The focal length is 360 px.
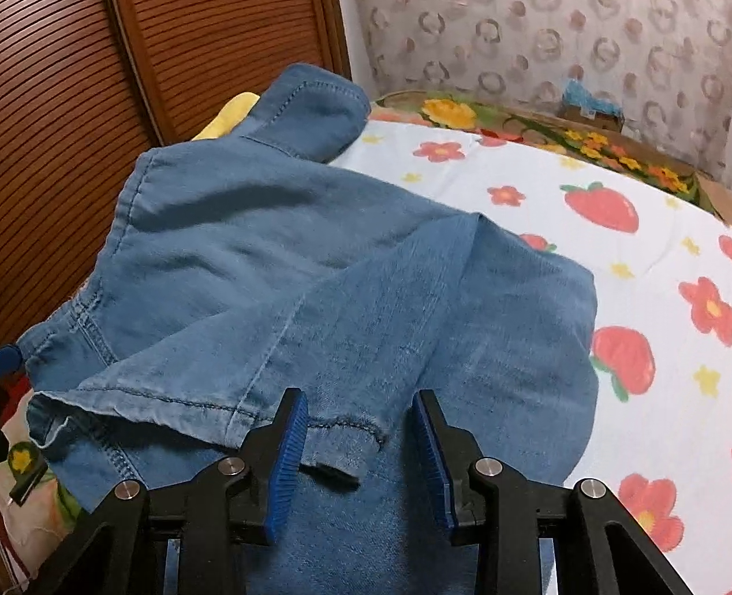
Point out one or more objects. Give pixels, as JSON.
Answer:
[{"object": "bed", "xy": [668, 240]}]

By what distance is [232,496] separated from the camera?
2.82 inches

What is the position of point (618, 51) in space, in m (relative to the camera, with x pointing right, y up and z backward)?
(1.191, 1.172, -1.088)

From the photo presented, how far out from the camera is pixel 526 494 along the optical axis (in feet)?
0.22

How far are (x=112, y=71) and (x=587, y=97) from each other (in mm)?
1852

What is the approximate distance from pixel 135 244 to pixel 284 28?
3.282 feet

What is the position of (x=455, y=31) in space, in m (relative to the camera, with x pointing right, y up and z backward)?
(0.464, 1.372, -1.461)

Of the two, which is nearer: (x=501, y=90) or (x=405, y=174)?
(x=405, y=174)

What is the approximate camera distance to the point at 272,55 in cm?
85.9

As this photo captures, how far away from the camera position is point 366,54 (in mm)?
1805

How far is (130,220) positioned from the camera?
214 mm

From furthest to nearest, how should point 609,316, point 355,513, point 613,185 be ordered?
point 613,185 → point 609,316 → point 355,513

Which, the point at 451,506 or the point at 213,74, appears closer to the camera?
the point at 451,506

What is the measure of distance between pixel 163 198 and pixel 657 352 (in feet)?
1.14

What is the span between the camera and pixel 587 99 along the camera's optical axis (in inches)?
51.33

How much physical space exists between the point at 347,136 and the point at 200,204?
189mm

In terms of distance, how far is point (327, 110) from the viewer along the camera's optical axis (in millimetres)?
348

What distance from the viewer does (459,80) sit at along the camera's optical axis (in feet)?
5.47
